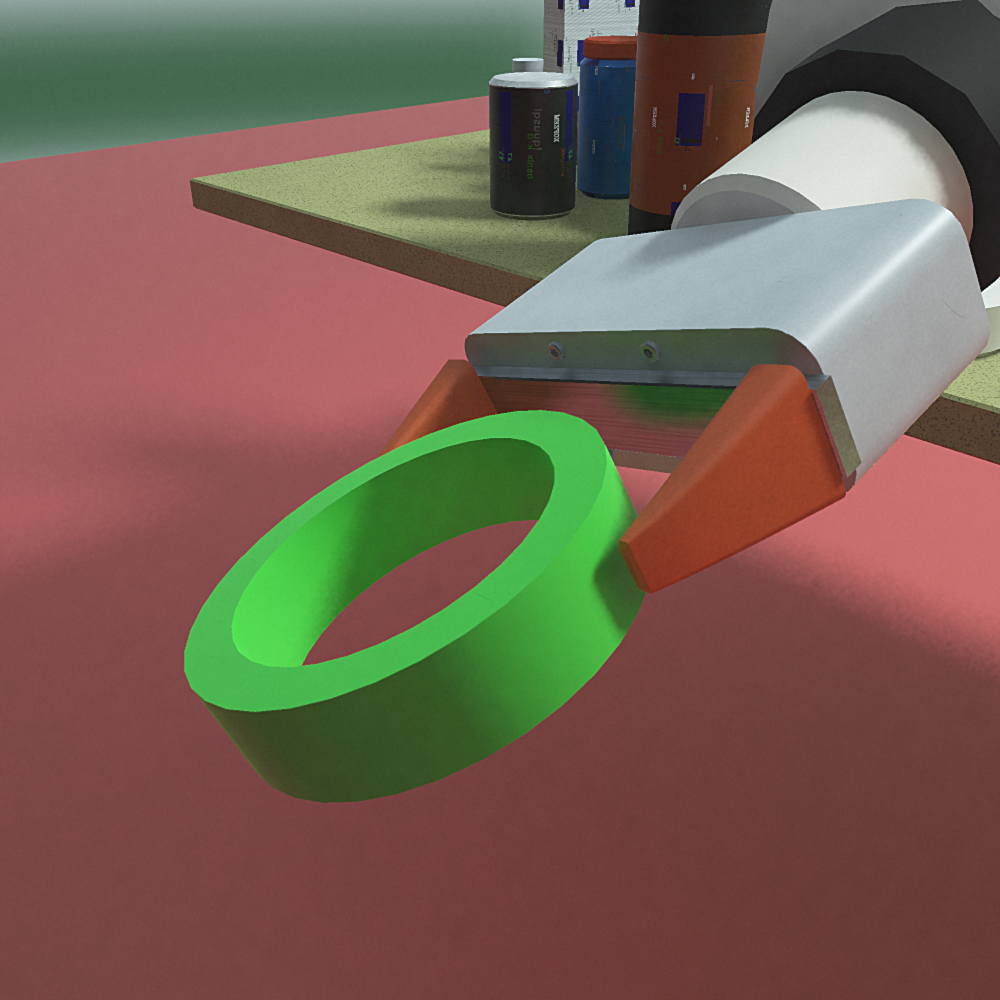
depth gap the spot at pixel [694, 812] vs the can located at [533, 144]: 0.344m
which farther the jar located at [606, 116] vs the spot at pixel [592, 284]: the jar located at [606, 116]
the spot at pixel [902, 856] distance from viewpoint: 1.132m
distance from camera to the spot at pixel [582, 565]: 0.187m
